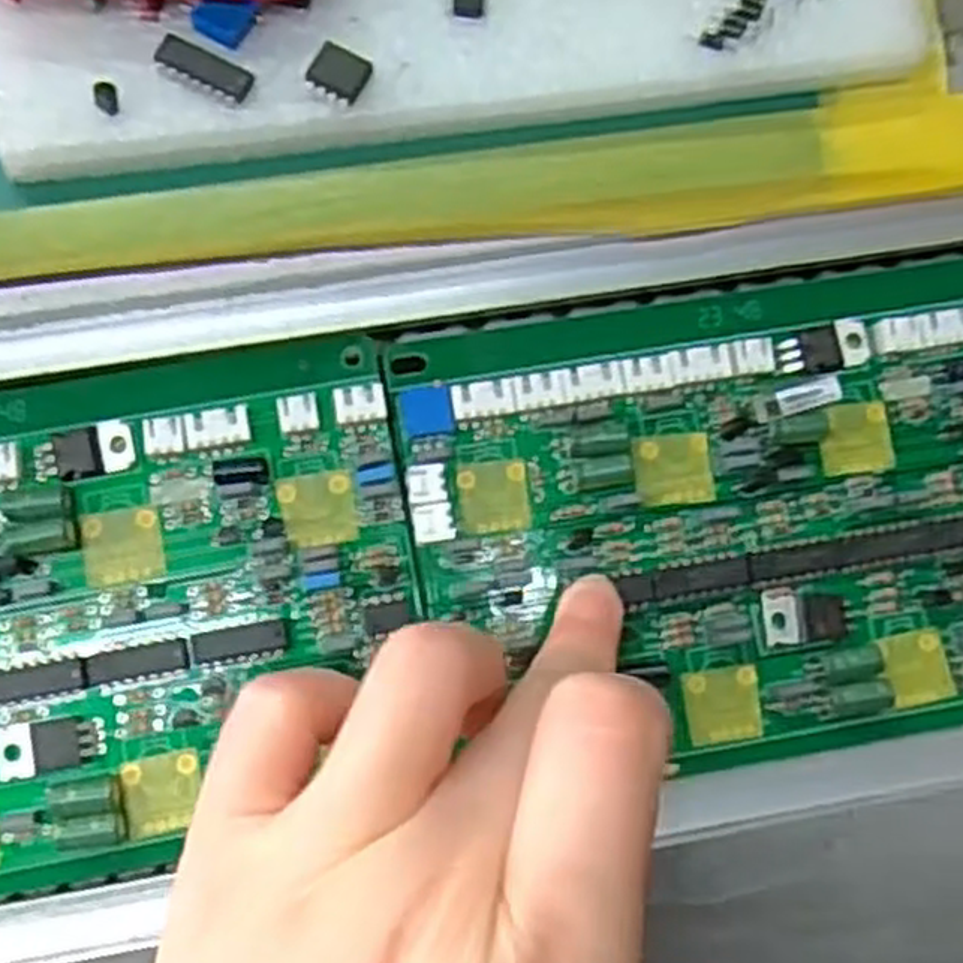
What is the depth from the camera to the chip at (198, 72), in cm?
20.9
